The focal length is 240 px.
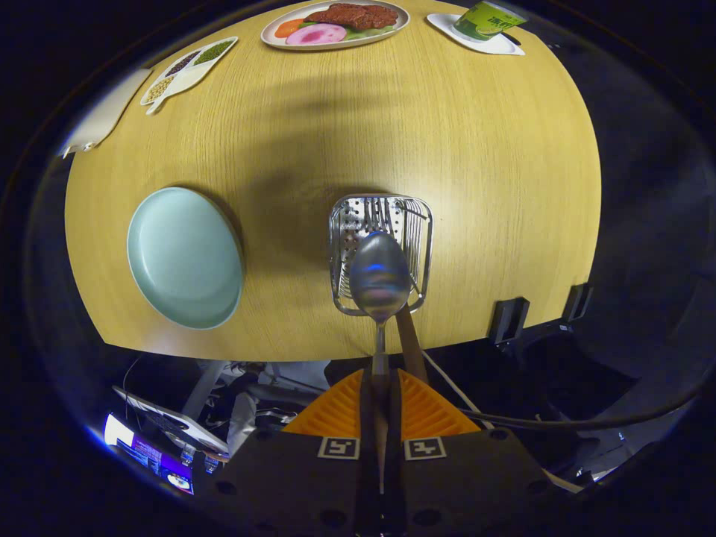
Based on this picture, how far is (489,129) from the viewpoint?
0.226 metres

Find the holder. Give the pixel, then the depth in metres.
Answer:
(417,224), 0.270 metres

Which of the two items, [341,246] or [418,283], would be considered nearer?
[341,246]

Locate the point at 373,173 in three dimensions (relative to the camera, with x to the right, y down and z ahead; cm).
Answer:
(1.5, -12.3, 25.6)

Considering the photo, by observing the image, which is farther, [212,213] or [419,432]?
[212,213]

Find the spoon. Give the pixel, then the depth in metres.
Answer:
(378,277), 0.155 metres

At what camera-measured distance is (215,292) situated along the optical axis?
29.8 cm

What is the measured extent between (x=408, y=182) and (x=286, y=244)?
0.167 m

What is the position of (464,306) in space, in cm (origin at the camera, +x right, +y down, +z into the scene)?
(15.6, 6.5, 33.3)

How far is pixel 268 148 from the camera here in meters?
0.240

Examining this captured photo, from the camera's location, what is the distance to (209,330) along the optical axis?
13.30 inches

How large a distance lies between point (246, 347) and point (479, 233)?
1.310 ft

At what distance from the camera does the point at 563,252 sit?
293 millimetres

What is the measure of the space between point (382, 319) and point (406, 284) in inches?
1.23

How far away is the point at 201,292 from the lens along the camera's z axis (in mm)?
299

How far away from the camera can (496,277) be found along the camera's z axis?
12.34 inches

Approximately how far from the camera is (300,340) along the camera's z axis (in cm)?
34.6

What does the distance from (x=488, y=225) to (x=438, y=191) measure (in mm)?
86

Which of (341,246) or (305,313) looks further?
(305,313)
